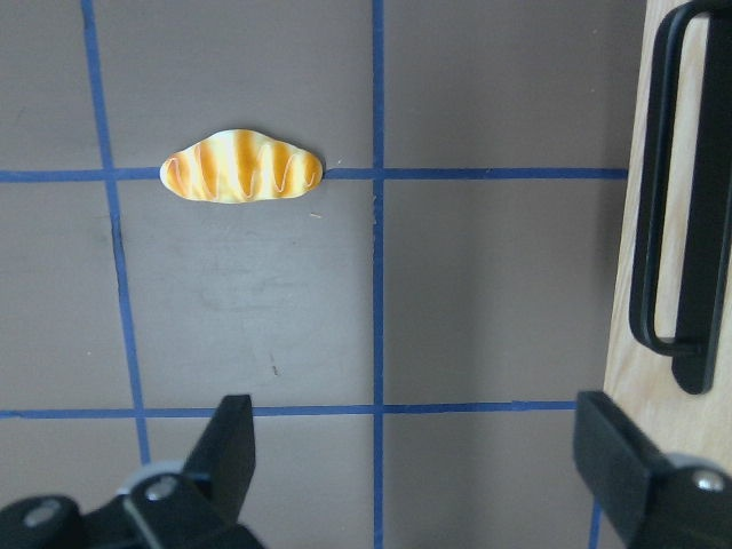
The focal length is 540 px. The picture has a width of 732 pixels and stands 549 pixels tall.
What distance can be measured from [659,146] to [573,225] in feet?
0.822

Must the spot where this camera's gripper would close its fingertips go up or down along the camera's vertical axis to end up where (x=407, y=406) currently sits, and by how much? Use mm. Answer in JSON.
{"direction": "down", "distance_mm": 98}

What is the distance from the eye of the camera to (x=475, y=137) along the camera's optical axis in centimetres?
48.2

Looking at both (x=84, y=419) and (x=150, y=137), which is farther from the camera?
(x=84, y=419)

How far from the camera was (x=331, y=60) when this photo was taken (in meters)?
0.458

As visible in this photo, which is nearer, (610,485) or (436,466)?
(610,485)

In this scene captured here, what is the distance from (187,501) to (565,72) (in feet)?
1.571

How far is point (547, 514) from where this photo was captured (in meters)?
0.589

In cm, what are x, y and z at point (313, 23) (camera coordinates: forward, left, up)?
(45.0, 5.2, 21.0)

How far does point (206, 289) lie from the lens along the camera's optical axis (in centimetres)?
50.6

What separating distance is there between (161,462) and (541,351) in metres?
0.405

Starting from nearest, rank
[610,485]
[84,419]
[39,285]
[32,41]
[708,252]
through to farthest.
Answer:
[610,485] < [708,252] < [32,41] < [39,285] < [84,419]

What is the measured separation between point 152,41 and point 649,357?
17.70 inches

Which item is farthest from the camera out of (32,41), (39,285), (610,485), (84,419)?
(84,419)

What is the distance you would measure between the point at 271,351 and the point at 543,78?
1.172 feet

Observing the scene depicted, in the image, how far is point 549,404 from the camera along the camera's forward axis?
555 millimetres

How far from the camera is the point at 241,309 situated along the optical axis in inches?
20.19

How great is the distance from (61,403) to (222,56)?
370 mm

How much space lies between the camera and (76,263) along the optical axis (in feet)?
1.619

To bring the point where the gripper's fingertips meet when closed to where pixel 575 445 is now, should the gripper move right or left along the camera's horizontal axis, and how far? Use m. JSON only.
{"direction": "right", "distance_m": 0.042}

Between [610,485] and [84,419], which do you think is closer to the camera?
[610,485]

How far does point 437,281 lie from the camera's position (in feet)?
1.690

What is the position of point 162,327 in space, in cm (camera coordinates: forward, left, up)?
(51.4, 20.4, -5.3)

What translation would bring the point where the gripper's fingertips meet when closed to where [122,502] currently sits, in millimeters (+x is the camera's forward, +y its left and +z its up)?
(-64, 56, -2)

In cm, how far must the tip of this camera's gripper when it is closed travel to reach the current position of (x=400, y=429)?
41.4

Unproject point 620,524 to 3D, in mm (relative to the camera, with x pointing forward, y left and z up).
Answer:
(117, -54, -55)

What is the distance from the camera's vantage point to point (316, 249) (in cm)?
50.1
